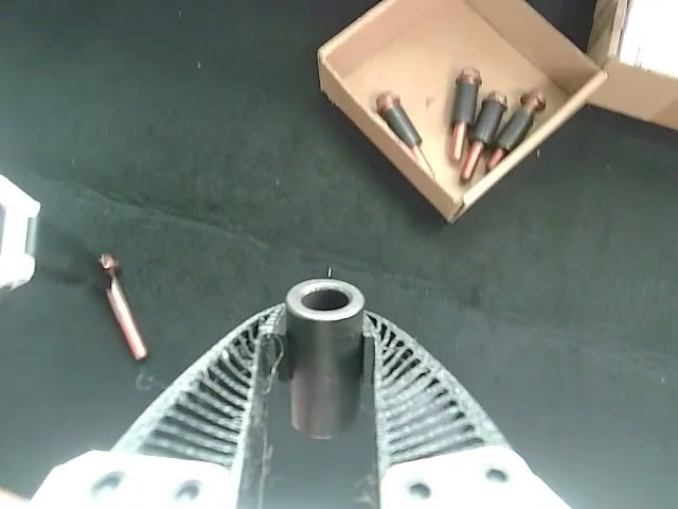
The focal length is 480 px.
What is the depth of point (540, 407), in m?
0.329
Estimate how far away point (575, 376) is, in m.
0.335
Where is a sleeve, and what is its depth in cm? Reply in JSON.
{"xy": [325, 371], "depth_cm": 12.1}
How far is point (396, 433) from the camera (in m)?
0.089
